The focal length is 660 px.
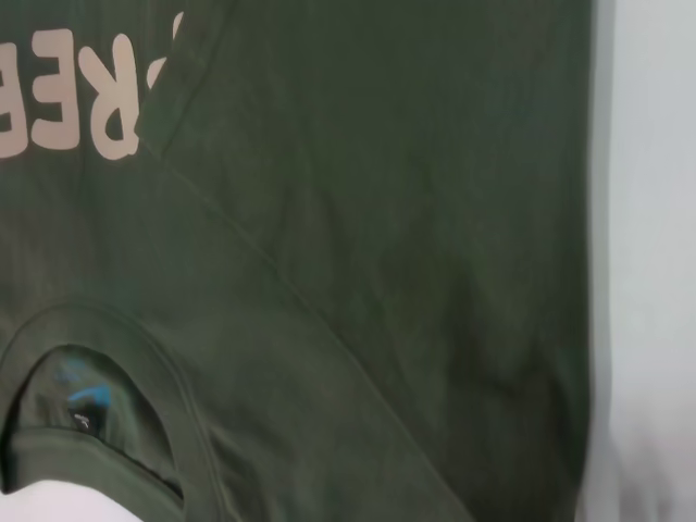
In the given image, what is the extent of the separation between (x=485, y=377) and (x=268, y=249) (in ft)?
0.316

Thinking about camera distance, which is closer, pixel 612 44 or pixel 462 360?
pixel 612 44

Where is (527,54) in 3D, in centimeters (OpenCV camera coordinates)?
(5.0, -6.1, 19.3)

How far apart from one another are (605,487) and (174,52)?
0.223 m

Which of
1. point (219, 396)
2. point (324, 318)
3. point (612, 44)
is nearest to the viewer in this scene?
point (612, 44)

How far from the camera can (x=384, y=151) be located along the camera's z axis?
222 mm

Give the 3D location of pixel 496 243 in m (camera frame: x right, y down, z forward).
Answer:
(0.044, -0.006, 0.203)

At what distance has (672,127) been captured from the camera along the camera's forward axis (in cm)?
17.7

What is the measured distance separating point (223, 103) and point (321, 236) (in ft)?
0.222

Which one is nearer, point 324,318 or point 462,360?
point 462,360

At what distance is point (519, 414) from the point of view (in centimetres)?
20.5

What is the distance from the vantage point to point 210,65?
0.850ft

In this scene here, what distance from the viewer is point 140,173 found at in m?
0.287

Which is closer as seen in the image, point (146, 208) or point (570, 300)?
point (570, 300)

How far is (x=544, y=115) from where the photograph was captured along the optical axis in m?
0.193

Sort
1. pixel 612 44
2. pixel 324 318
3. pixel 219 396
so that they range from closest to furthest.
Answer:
pixel 612 44
pixel 324 318
pixel 219 396

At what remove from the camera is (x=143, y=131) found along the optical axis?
283mm

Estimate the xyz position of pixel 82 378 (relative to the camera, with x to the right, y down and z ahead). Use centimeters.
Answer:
(-13.3, 5.6, 32.4)

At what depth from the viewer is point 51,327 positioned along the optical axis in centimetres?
33.2

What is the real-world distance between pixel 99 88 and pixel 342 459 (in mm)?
192

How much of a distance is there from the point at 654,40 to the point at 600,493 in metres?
0.129

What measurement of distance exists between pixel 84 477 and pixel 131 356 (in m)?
0.081

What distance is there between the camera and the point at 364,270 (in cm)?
23.1
